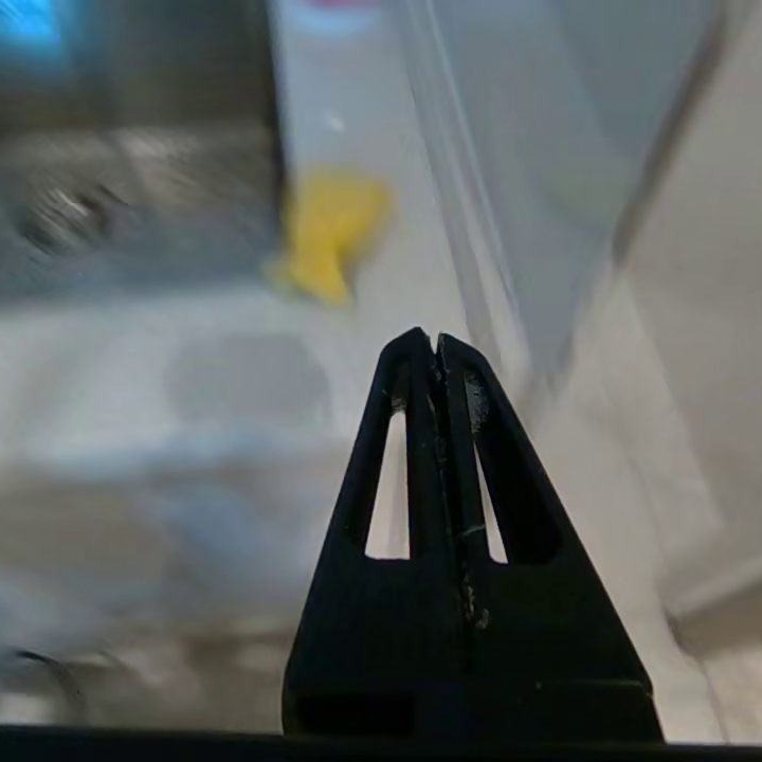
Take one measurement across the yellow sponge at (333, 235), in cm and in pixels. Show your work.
True span: about 5.8 cm
Endpoints: (286, 218), (365, 246)
Apparent span = sqrt((365 - 286)^2 + (246 - 218)^2) = 84 px
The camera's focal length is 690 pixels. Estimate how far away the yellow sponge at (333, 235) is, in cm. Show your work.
Depth = focal length * true span / apparent span = 690 * 5.8 / 84 = 47.6 cm
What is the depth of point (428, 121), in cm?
51.5
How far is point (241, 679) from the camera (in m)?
1.027
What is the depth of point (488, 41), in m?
0.431
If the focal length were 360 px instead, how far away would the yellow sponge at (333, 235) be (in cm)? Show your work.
Depth = focal length * true span / apparent span = 360 * 5.8 / 84 = 24.9 cm
